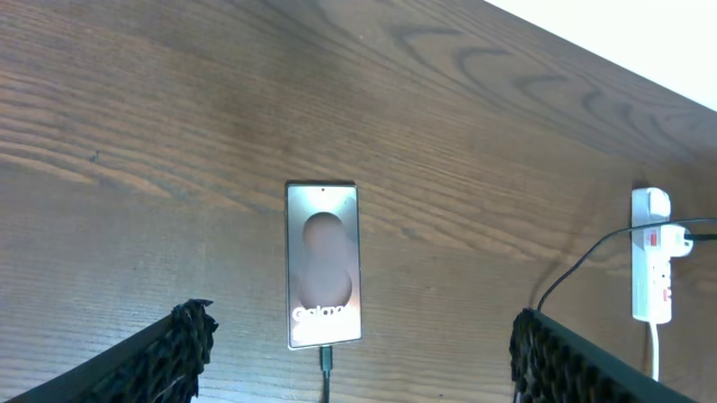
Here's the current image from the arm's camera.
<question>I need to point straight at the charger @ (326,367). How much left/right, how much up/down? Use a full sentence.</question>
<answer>Lining up the fingers on the charger @ (326,367) means moving them 0.035 m to the left and 0.240 m down.</answer>
